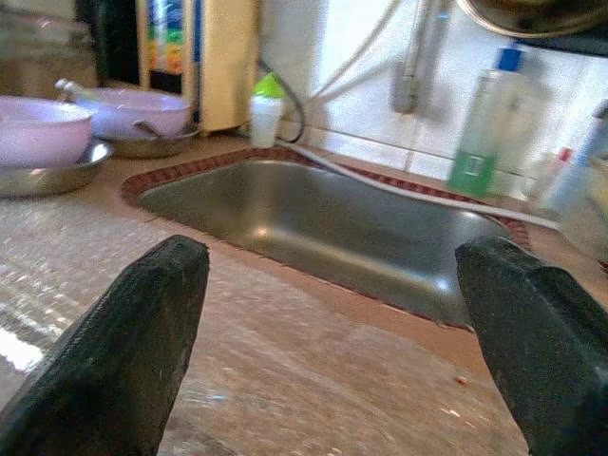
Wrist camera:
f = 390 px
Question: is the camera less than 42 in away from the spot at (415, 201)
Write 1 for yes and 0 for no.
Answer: 1

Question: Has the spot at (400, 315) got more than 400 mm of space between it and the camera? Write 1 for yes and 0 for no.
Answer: 0

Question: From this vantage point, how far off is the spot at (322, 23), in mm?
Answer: 631 mm from the camera.

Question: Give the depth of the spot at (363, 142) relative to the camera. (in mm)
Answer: Approximately 661 mm.

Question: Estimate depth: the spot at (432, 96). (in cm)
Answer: Maybe 59.5 cm.

